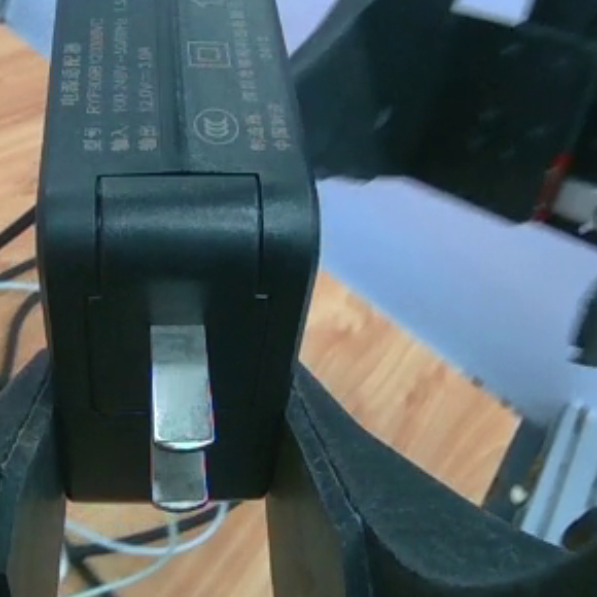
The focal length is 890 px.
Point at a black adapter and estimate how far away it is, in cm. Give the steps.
Pixel: (178, 147)
Edges: (38, 232), (318, 232)
Size in the image = 318 - 38 = 280 px
Physical size ≈ 2.9 cm
Depth = focal length · physical size / size in the image = 890 · 2.9 / 280 = 9.2 cm
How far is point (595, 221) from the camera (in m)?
0.223
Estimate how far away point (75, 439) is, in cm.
11.5
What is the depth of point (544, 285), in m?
0.792
